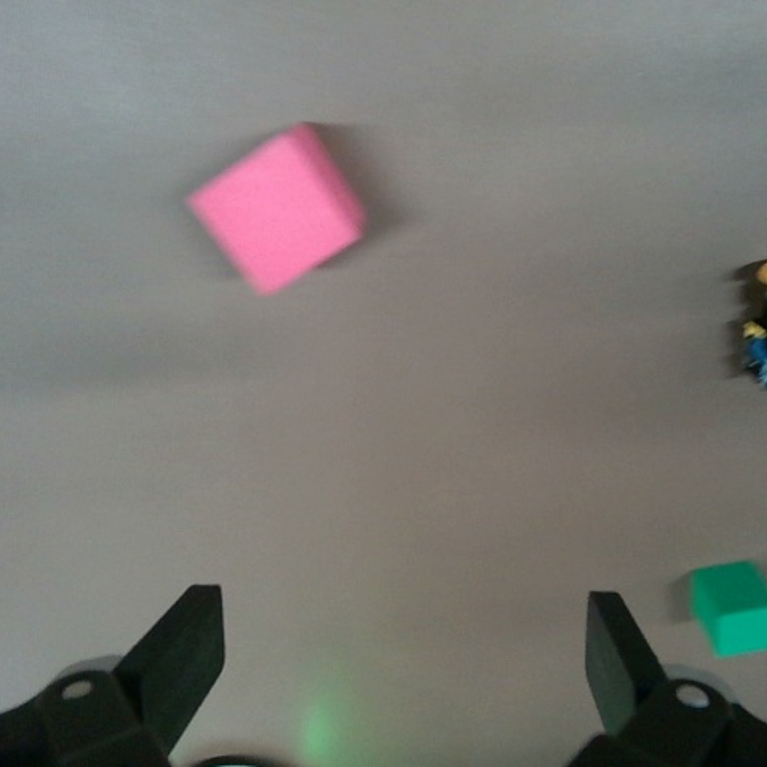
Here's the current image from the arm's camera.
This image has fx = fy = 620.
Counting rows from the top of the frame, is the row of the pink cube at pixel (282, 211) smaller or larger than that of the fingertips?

Smaller.

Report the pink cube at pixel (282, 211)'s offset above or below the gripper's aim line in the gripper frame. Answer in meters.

Up by 0.137 meters.

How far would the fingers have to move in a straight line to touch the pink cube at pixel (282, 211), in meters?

Roughly 0.215 meters.

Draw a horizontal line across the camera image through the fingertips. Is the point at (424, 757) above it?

No.

